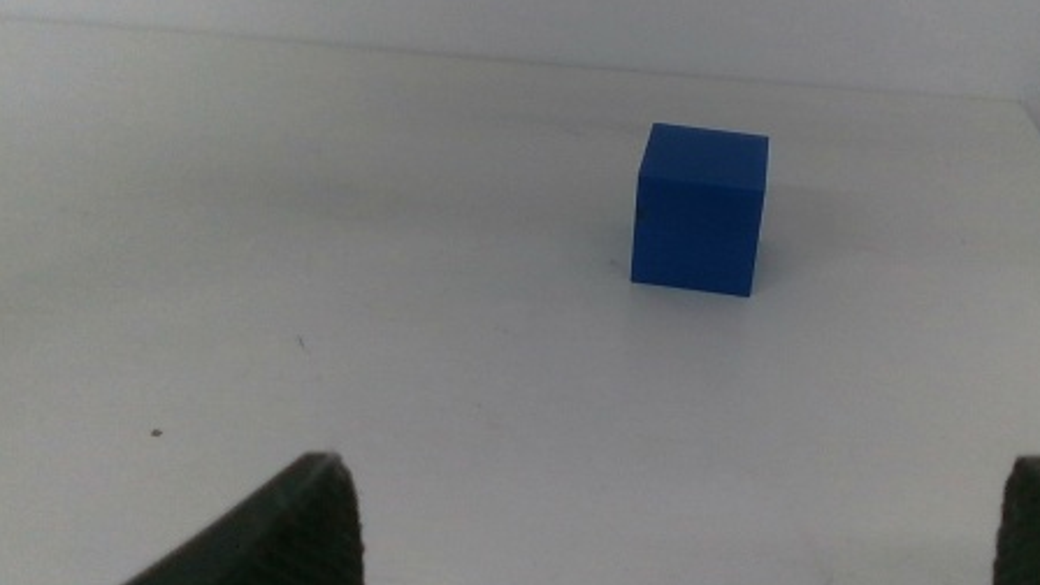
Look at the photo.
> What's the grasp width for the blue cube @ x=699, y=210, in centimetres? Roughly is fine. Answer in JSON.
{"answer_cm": 5}
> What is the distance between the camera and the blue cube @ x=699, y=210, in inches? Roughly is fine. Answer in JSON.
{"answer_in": 17}
